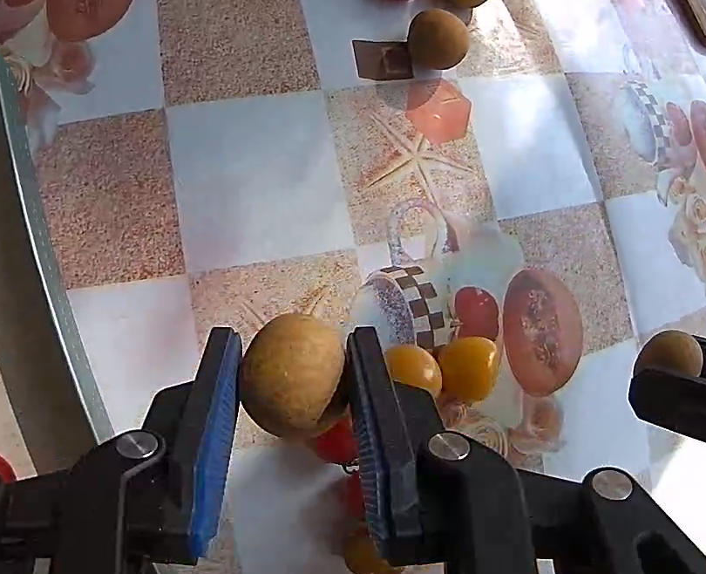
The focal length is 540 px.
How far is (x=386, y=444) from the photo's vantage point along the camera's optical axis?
0.284 ft

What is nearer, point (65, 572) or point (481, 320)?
point (65, 572)

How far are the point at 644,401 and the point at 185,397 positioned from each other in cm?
14.2

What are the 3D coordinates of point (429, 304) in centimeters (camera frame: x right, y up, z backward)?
(3.0, -0.7, -20.8)

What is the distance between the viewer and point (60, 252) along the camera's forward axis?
0.578 feet

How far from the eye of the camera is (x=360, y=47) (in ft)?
0.703

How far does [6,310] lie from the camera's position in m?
0.165

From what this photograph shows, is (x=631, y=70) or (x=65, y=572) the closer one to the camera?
(x=65, y=572)

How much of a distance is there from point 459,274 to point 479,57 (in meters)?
0.102

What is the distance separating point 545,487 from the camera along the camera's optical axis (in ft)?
0.266

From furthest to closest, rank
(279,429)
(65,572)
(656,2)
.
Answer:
(656,2), (279,429), (65,572)

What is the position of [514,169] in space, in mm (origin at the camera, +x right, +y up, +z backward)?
(72, 49, -225)

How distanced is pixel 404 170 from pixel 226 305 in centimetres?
8.8

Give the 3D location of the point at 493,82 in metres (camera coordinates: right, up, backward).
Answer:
(0.066, 0.091, -0.228)

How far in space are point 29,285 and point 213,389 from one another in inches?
4.57

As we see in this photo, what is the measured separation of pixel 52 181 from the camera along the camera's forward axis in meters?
0.178

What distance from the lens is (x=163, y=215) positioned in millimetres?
187

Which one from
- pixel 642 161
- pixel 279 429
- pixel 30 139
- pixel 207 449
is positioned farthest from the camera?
pixel 642 161

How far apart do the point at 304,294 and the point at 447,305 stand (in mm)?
56

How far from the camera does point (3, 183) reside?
0.170m

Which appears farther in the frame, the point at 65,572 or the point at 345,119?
the point at 345,119

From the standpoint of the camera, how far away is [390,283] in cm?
20.5
